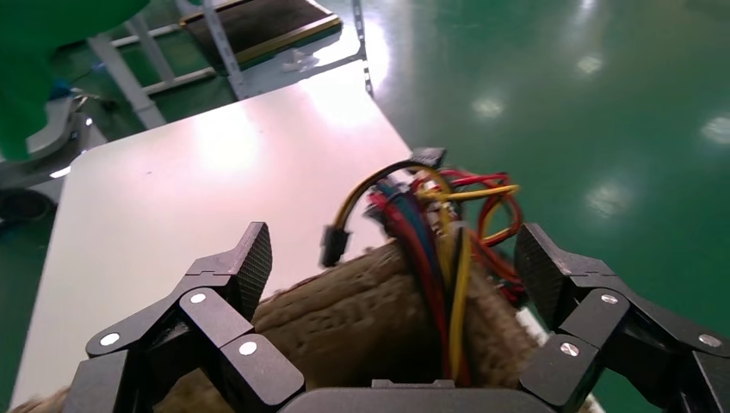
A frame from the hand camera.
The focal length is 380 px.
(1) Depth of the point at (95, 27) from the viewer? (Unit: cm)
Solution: 92.8
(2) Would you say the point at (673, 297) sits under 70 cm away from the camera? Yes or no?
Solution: No.
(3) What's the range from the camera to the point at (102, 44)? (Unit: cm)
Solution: 103.2
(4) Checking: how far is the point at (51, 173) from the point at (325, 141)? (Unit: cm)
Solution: 138.2
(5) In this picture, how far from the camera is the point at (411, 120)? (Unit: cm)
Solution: 169.5
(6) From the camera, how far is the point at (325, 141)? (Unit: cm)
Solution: 68.1
